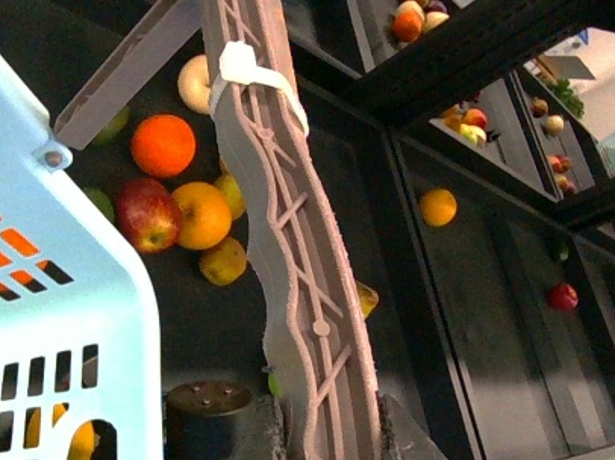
object width the orange at (164, 142)	8 cm
